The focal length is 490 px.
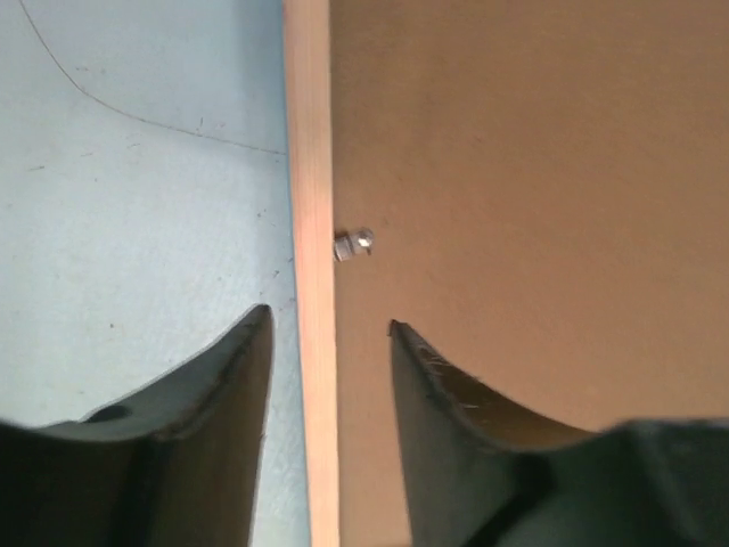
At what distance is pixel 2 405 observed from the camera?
20.2 centimetres

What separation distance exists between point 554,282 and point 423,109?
95 mm

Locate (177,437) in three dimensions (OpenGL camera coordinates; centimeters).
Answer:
(-2.6, -2.3, -6.6)

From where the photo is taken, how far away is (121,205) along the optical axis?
0.582 feet

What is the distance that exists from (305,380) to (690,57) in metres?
0.200

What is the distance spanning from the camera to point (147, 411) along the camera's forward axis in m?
0.079

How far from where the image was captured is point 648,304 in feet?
0.755

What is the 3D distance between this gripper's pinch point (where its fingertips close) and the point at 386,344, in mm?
73

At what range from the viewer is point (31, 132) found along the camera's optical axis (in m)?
0.161

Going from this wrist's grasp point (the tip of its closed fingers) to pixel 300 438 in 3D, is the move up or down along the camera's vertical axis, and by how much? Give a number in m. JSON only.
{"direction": "down", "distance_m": 0.063}

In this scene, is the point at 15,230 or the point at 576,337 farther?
the point at 576,337

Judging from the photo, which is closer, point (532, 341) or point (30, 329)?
point (30, 329)

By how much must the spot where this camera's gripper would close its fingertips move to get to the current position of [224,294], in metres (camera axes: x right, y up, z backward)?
(-0.047, 0.010, -0.051)

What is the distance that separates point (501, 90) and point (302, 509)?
225mm

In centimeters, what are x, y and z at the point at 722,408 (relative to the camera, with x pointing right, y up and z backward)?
(18.6, -7.0, -26.4)

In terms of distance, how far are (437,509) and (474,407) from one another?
0.019m

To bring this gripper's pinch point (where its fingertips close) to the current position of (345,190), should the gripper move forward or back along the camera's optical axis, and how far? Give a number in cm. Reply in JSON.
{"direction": "forward", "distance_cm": 3.6}

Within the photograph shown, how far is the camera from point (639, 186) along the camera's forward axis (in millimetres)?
207

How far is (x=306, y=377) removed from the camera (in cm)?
22.0

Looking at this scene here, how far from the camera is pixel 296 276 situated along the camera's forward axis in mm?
202

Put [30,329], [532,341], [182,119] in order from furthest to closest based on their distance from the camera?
1. [532,341]
2. [30,329]
3. [182,119]

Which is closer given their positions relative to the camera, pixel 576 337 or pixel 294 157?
pixel 294 157

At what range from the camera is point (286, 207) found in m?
0.190

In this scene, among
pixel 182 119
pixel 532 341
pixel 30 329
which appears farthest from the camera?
pixel 532 341

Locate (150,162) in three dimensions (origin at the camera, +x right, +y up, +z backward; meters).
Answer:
(-0.078, 0.041, -0.173)

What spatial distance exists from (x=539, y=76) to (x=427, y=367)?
5.02 inches

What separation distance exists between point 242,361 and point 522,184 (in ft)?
0.450
